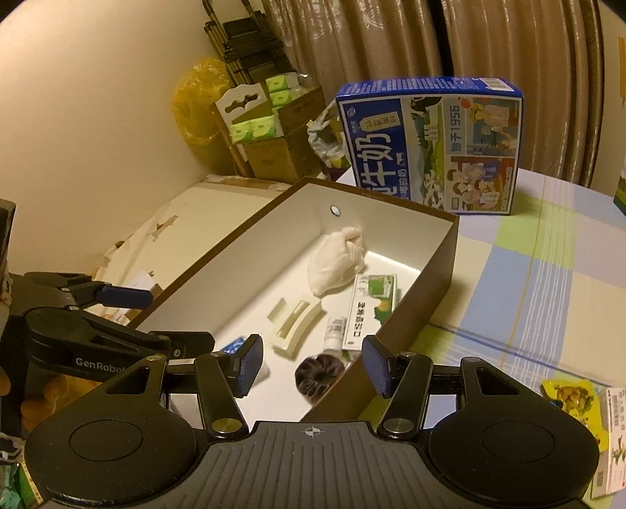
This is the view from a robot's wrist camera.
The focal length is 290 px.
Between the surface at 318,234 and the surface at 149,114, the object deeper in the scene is the surface at 149,114.
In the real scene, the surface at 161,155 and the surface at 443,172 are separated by 60.1 in, point to point.
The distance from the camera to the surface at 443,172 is 16.4 in.
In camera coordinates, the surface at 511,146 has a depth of 13.4 in.
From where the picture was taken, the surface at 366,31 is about 46.2 in away.
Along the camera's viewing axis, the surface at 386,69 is 51.4 in out.
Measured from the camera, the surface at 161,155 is 55.3 in away.
